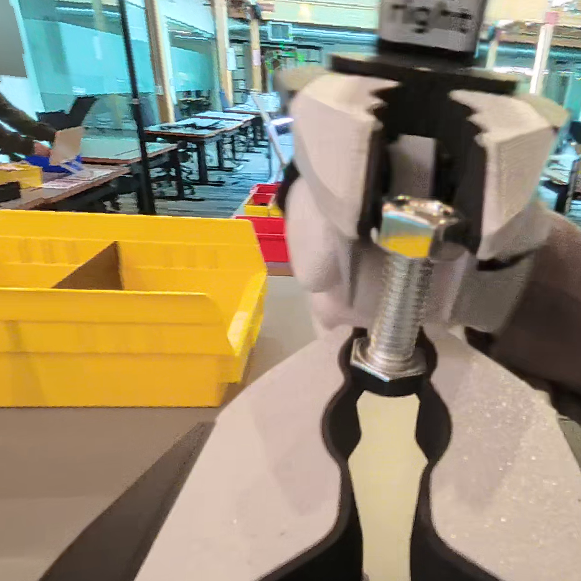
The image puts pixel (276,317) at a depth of 57.9 cm.
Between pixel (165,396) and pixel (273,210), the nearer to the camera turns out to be pixel (165,396).
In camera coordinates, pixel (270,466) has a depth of 8.2 cm.
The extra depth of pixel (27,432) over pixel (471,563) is 33.3 cm.
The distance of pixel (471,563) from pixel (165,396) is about 37.2 cm.
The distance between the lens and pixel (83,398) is 41.4 cm.
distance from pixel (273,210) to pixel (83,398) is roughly 194.4 cm
